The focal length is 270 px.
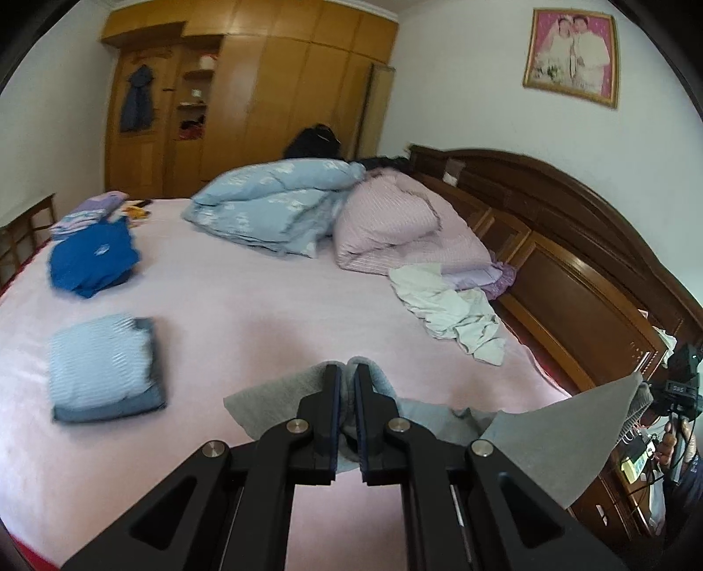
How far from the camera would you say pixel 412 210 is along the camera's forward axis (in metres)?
0.875

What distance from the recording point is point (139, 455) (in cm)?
28.1

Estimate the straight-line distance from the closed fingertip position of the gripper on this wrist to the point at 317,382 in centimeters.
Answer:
1.9

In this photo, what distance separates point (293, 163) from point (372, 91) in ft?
5.255

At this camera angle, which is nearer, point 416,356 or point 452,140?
point 416,356

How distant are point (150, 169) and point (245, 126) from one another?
49.37 inches

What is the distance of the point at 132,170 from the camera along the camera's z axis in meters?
2.024

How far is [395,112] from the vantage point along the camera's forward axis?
1861 mm

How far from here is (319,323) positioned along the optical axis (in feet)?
2.156

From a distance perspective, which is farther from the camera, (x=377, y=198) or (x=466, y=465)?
(x=377, y=198)

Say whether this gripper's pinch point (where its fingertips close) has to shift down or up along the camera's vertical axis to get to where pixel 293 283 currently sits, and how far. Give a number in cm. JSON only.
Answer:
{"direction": "up", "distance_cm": 8.8}

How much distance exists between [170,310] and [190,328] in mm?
92

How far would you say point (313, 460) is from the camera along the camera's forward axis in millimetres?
69

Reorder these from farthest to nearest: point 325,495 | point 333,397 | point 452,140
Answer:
point 452,140, point 325,495, point 333,397

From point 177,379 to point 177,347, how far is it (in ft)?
0.285

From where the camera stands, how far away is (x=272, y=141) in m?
2.075

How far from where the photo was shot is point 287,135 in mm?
2085

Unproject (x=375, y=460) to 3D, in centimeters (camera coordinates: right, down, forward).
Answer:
(0.9, 4.6, 6.9)

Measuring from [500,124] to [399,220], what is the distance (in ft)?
2.937

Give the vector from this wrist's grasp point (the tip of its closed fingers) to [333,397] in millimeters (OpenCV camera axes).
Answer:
(-4, 0, -37)

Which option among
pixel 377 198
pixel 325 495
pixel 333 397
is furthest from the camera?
pixel 377 198

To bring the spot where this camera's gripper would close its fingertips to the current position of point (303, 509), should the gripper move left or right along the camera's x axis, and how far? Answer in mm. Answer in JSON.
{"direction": "left", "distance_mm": 59}

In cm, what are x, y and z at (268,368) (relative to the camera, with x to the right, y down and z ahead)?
(-15.0, 13.1, 50.9)

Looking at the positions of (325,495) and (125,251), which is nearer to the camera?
(325,495)

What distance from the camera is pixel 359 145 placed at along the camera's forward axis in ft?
6.962

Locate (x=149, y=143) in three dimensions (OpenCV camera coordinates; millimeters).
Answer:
(-2090, -1700, 1941)

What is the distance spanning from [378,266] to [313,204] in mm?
334
